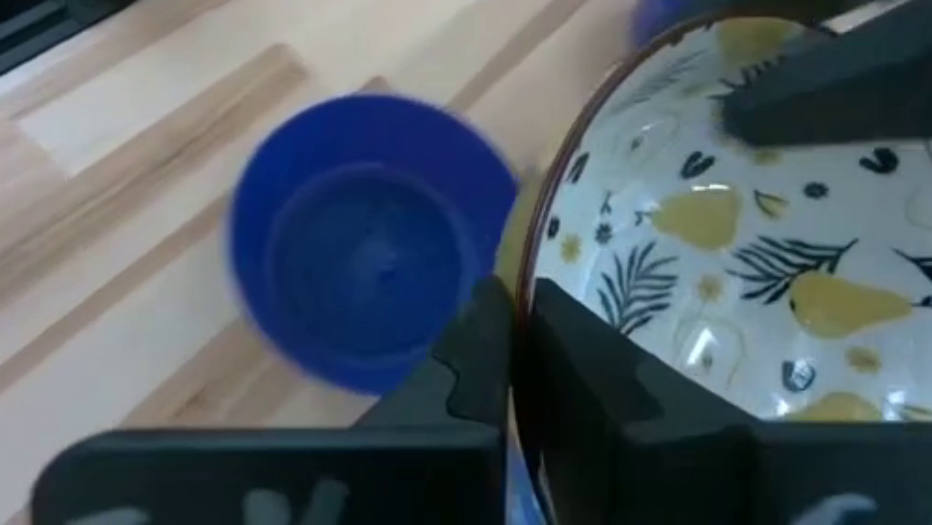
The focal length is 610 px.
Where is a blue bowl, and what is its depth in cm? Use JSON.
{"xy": [374, 195], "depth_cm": 27.5}
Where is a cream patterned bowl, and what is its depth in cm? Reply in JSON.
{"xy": [761, 256], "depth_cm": 15.2}
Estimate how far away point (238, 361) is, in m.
0.23
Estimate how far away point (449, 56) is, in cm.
32.1
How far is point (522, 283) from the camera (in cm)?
9.6
